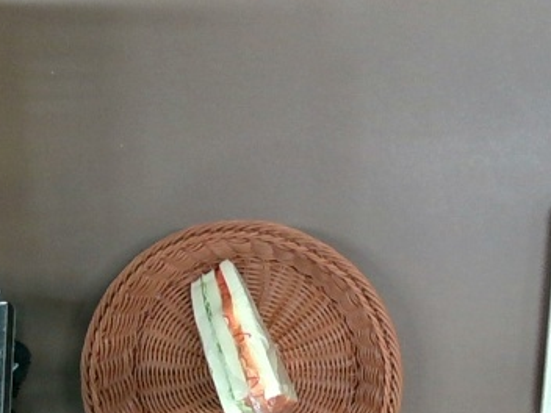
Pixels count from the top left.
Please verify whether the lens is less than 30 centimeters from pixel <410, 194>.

no

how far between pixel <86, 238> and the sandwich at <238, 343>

20.2 centimeters

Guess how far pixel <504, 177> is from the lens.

58.8 centimeters

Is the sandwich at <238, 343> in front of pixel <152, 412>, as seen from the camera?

yes

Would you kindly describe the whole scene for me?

A round, reddish-brown woven basket sits on a plain grey-brown surface, with a wrapped sandwich inside it. Parts of other items are just visible at the left and right edges, and much of the surface is empty.

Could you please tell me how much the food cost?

I'm sorry, but I can't tell its price from the photo.

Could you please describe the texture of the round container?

It has a woven, wicker-like texture.

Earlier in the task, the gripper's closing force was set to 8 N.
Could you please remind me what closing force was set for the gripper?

The gripper's closing force was set to 8 N.

